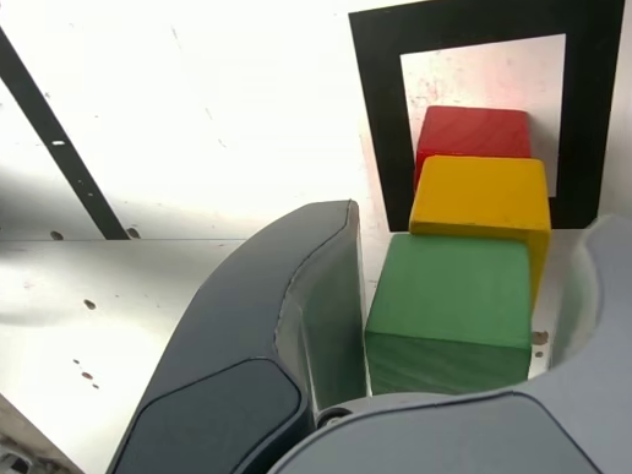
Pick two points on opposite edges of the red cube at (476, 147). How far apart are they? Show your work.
Actual size ≈ 4.0 cm
Edge pixels: (418, 147), (530, 147)
Size in the image = 530 - 418 = 112 px
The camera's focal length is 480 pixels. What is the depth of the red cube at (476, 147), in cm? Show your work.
Depth = focal length · actual size / size in the image = 480 · 4.0 / 112 = 17.1 cm
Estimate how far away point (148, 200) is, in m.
0.28
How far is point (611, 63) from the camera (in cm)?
17.5
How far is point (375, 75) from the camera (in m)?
0.20
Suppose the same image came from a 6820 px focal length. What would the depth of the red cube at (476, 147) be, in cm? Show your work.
Depth = focal length · actual size / size in the image = 6820 · 4.0 / 112 = 243.6 cm
